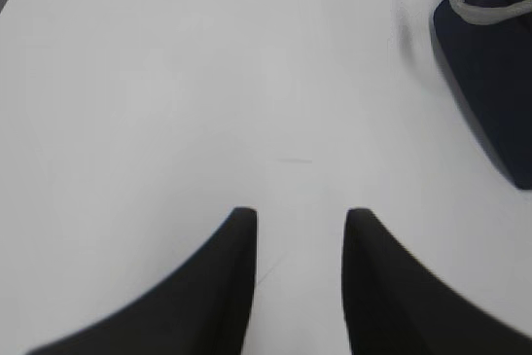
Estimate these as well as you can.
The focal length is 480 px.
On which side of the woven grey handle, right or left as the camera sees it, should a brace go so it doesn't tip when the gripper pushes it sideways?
right
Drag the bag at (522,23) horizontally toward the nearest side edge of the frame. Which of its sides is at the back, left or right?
left
